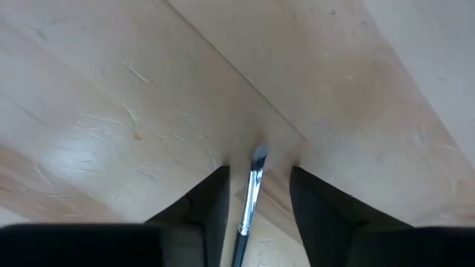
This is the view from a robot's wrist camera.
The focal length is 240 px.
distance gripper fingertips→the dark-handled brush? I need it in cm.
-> 0.4 centimetres
